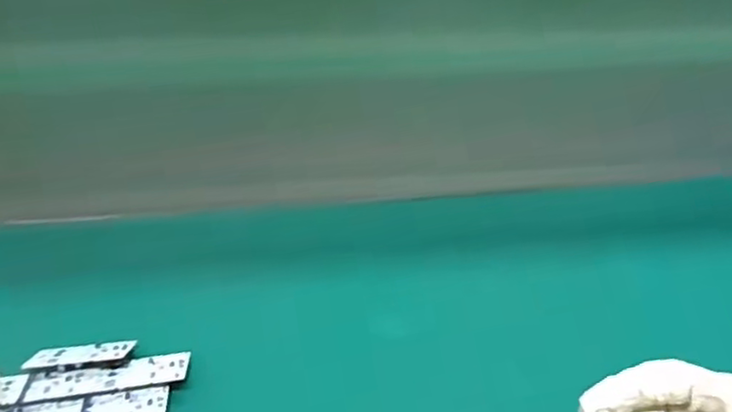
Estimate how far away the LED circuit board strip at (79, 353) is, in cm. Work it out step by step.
Opposite edges: (24, 361), (133, 351)
Physical size: about 7.3 cm
Size in pixels = sqrt((133 - 24)^2 + (361 - 351)^2) = 109 px
Focal length: about 610 px
Depth = focal length * physical size / size in pixels = 610 * 7.3 / 109 = 40.9 cm
